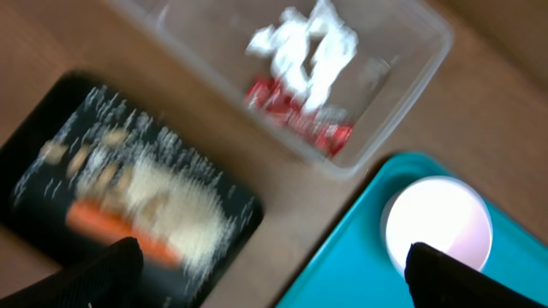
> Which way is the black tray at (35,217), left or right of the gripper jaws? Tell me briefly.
The black tray at (35,217) lies to the gripper's left.
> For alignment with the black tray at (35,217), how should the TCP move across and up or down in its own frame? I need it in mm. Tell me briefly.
Shift 282 millimeters to the left and 137 millimeters down.
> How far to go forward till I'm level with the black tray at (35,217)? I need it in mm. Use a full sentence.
For the fingertips to be even with the black tray at (35,217), the arm must advance 186 millimeters.
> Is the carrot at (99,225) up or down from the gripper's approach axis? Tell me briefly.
Shift down.
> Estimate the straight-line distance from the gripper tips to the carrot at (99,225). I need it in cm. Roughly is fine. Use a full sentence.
The distance separating the carrot at (99,225) from the fingertips is 29 centimeters.
